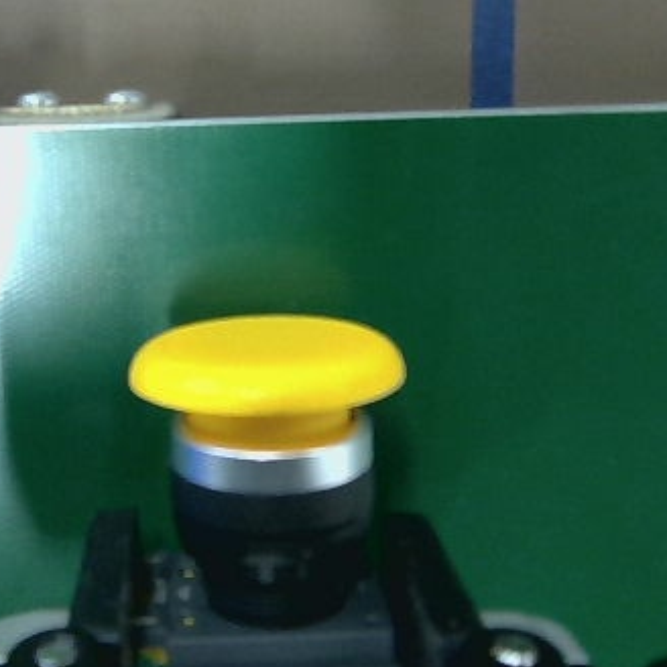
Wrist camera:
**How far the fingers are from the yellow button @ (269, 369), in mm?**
It measures 46 mm.

